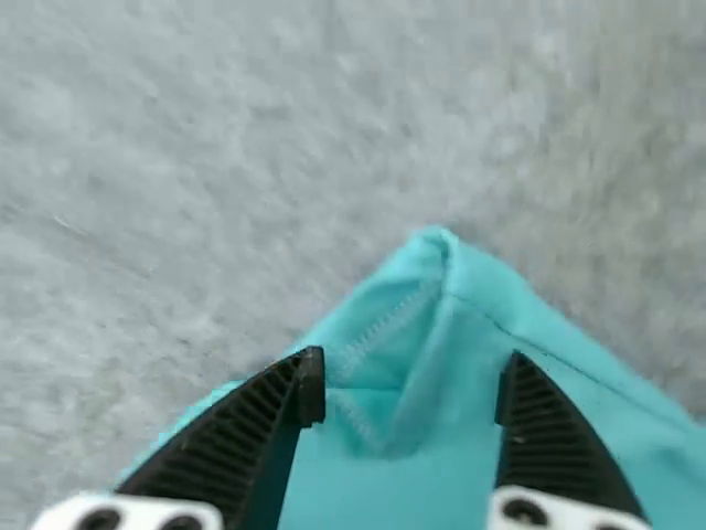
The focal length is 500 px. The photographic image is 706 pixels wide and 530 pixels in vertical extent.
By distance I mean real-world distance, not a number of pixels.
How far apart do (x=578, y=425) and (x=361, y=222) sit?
70 millimetres

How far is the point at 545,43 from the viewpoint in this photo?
4.97 inches

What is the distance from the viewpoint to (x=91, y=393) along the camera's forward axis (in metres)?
0.147

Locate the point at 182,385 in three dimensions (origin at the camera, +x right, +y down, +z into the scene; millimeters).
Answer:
(-46, 37, 147)

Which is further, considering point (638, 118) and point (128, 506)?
point (638, 118)

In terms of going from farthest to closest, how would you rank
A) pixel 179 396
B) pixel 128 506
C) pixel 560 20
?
1. pixel 179 396
2. pixel 560 20
3. pixel 128 506

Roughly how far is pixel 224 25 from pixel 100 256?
2.68 inches

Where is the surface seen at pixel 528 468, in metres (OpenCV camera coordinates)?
(0.032, 0.035, 0.085)

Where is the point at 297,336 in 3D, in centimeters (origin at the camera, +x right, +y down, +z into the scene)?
(-1.3, 2.2, 14.5)

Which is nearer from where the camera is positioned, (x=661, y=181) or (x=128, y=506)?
(x=128, y=506)

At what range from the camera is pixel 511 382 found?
111 mm

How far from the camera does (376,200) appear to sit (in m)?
0.135

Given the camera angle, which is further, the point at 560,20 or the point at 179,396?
the point at 179,396

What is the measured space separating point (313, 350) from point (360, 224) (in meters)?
0.037

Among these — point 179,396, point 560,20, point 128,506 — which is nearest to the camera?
point 128,506

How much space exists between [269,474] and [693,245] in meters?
0.132

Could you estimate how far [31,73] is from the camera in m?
0.123

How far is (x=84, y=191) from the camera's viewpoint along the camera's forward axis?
0.431 feet

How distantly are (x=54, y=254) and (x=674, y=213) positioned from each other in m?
0.170

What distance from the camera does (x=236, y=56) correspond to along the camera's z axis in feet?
0.406

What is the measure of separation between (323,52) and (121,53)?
0.161 feet

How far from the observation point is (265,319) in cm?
14.3

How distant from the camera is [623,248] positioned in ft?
0.467
